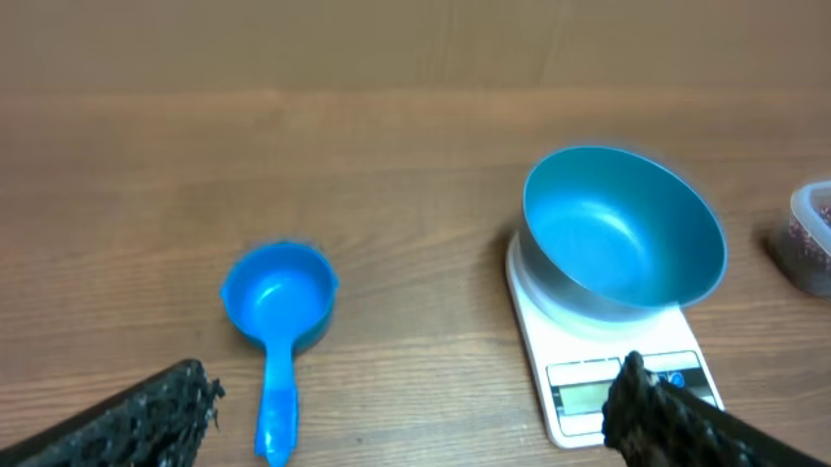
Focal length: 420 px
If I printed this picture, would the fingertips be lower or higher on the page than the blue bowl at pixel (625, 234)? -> lower
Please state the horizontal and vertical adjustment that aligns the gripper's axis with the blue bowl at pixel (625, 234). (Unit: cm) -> 20 cm right, 11 cm down
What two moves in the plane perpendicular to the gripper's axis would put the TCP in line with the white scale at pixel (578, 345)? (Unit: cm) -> 14 cm right, 17 cm down
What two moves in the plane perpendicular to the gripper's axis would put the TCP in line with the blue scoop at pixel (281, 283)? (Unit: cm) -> 12 cm left, 13 cm down
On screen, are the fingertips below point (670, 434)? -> no
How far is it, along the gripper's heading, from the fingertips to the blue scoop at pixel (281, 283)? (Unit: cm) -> 25 cm
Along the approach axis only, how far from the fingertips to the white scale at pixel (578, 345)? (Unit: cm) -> 21 cm
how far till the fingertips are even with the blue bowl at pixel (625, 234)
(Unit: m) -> 0.30 m
